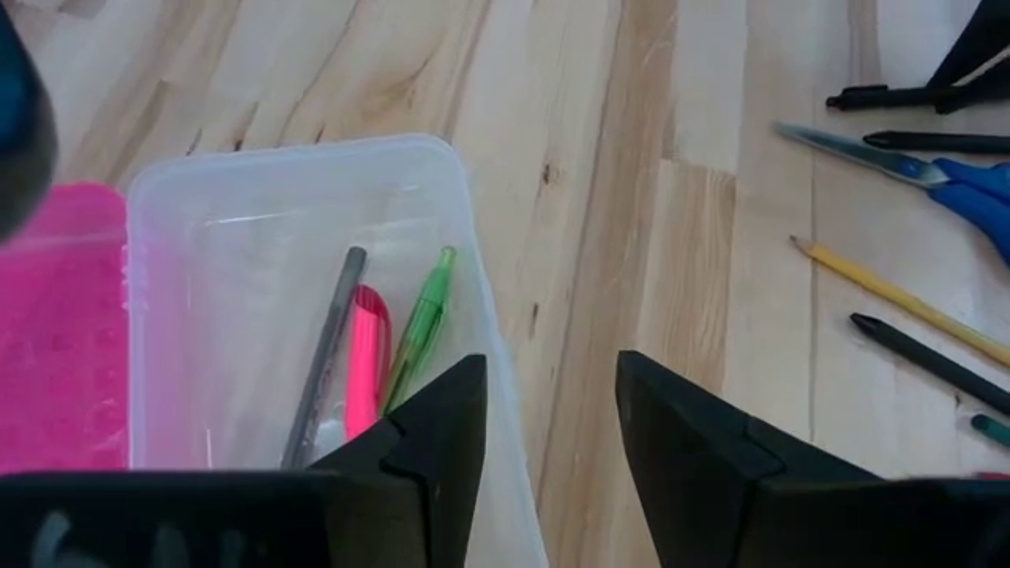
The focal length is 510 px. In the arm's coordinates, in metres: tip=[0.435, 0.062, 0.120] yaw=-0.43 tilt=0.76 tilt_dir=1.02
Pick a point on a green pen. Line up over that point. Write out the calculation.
Green pen: at (414, 324)
Where the gripper would land: (501, 441)
Offset right in the image: about -0.039 m
Offset up in the image: about 0.047 m
Image right, in the arm's axes = (cos(yaw), sin(yaw)) = (cos(-0.43), sin(-0.43)) = (0.909, -0.417)
Image up, in the arm's axes = (-sin(yaw), cos(yaw)) = (0.417, 0.909)
Move = offset right * image right + offset up * image up = -0.039 * (0.909, -0.417) + 0.047 * (0.417, 0.909) = (-0.016, 0.059) m
Goal = tip + move = (0.435, 0.062) + (-0.016, 0.059) = (0.419, 0.121) m
Distance to move = sqrt((-0.016)^2 + 0.059^2) = 0.061 m
Lined up before the move (within 0.02 m)? 0.061 >= 0.02, so no
